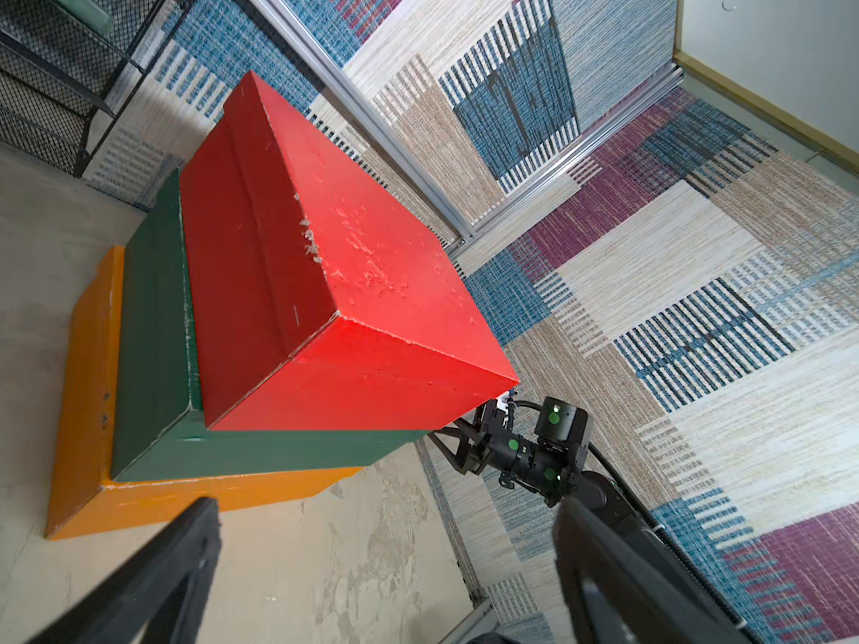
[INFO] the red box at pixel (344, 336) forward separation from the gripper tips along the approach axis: 11.0 centimeters
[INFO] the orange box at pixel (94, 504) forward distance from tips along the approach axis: 12.8 centimeters
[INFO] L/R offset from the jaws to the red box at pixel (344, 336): left by 2.6 centimeters
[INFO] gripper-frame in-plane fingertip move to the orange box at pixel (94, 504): left by 23.5 centimeters, then down by 16.8 centimeters
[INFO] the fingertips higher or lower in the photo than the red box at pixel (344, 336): lower
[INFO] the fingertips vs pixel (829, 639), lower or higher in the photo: higher
